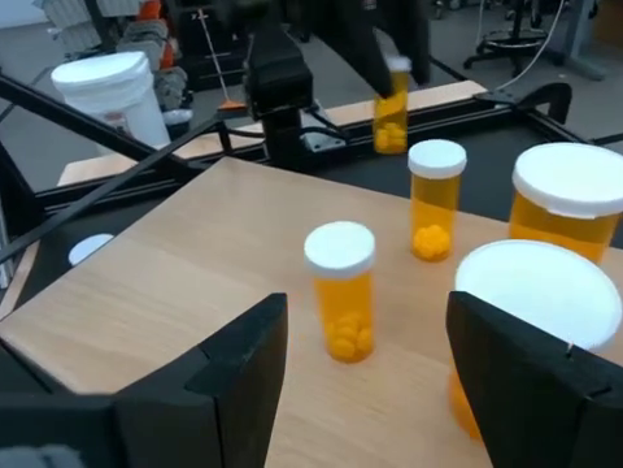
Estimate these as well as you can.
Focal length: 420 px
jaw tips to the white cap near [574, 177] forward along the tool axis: 6 cm
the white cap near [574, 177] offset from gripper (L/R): 9 cm to the right
